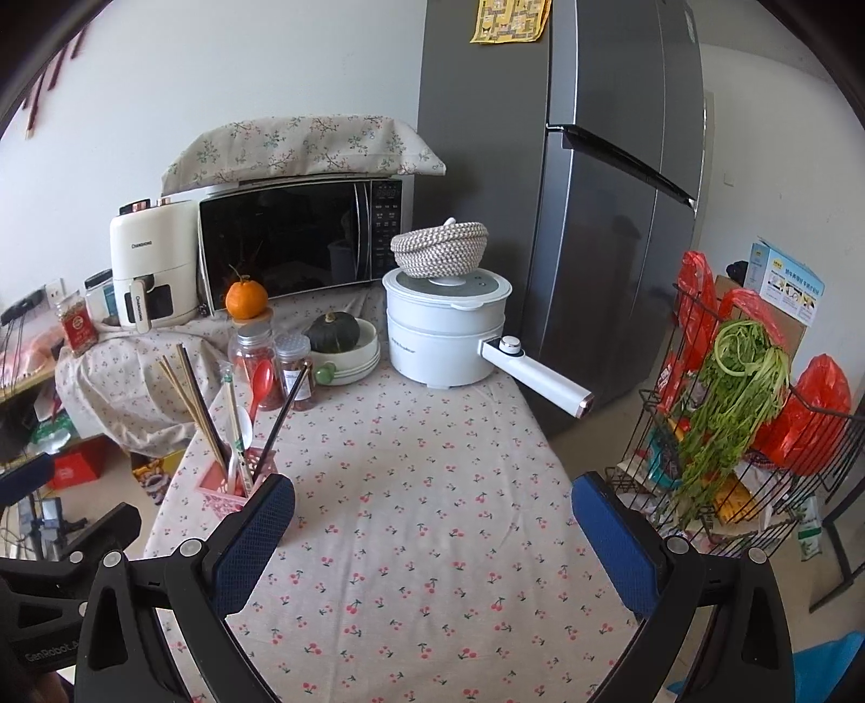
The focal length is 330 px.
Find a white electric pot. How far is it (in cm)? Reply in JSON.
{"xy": [446, 325], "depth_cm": 53.5}
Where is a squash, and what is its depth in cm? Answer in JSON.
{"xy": [334, 333], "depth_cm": 58.0}
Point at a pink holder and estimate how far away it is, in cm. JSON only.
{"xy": [211, 486], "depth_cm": 29.8}
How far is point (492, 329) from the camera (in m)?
0.57
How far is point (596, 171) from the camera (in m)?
0.52
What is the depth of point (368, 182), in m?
0.62
